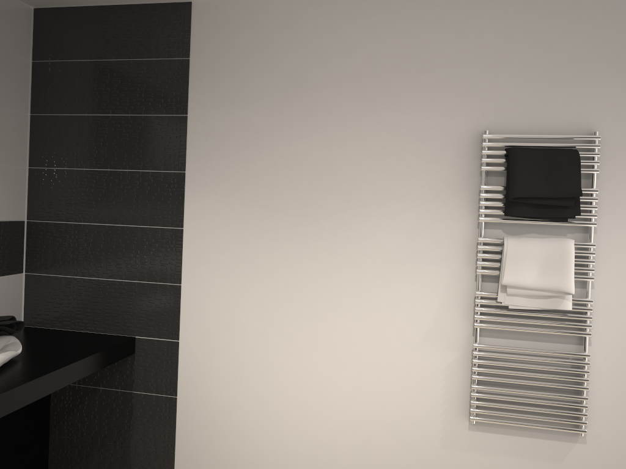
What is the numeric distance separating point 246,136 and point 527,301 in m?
1.47

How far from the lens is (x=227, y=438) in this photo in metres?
2.64

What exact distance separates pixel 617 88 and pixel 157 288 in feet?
7.50

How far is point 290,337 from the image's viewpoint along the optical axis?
8.45ft

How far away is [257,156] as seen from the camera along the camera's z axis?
2.60 meters

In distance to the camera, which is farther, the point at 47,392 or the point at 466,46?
the point at 466,46

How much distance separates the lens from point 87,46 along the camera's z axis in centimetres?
278

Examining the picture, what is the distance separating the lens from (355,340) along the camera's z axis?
98.9 inches

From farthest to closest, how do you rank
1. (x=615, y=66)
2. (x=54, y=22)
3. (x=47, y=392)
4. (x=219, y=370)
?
1. (x=54, y=22)
2. (x=219, y=370)
3. (x=615, y=66)
4. (x=47, y=392)

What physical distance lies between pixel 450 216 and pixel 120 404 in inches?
74.3

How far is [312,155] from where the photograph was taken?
2.55m

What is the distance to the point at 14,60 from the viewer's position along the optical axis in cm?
274

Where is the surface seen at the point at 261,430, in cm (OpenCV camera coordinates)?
(-25, 103, 261)

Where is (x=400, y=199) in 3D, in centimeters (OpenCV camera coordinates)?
(40, -8, 246)

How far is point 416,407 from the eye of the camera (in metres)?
2.46

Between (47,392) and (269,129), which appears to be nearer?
(47,392)

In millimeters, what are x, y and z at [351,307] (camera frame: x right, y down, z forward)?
(180, 421, 2514)

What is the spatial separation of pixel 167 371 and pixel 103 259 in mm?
657

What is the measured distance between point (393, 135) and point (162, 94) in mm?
1162

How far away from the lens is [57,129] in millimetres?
2821

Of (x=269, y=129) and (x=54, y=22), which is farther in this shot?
(x=54, y=22)

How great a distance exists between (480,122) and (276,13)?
1084 mm

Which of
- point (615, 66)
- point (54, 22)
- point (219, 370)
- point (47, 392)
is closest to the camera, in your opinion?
point (47, 392)
